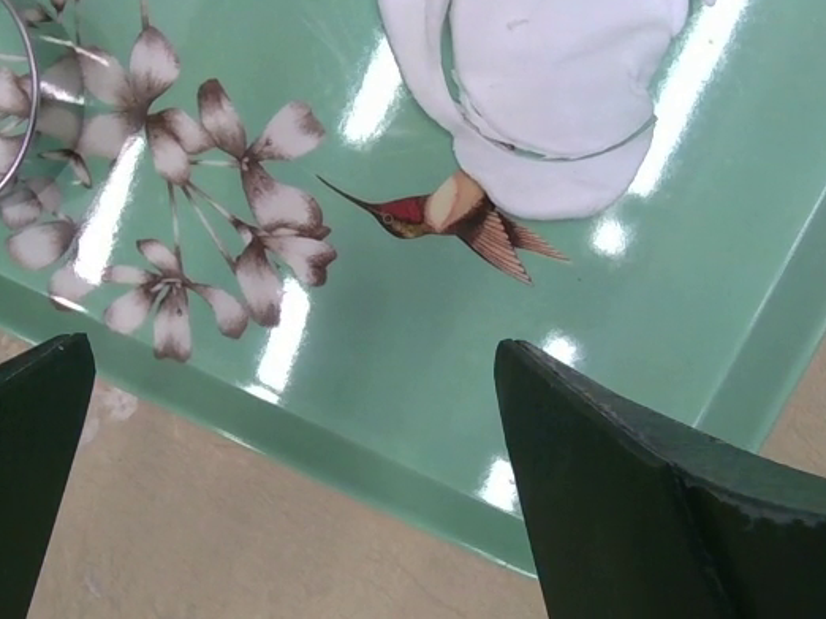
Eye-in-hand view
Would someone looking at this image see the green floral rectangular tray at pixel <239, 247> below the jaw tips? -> No.
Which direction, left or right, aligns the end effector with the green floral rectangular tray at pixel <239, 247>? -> Left.
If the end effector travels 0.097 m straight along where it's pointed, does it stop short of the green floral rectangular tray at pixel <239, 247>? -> No.
